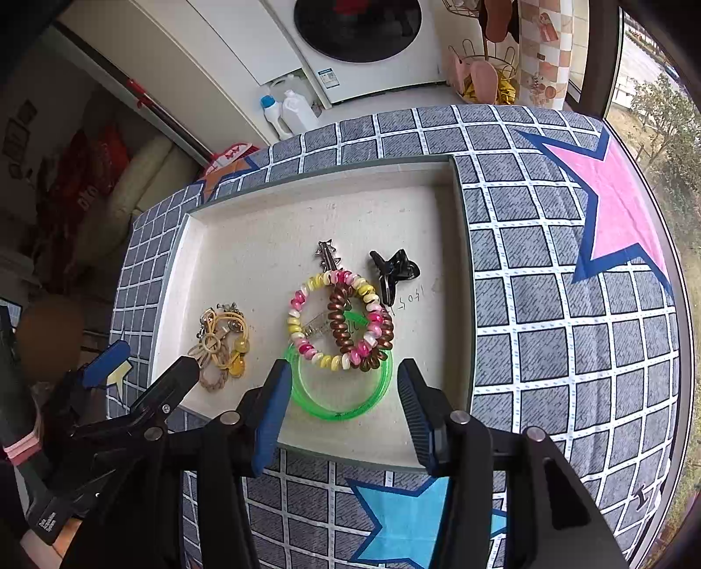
the silver clip seen at <327, 256> range from camera: 8 in
the table seen at <548, 306> range from camera: 6 in
point <467, 245> range from camera: 6 in
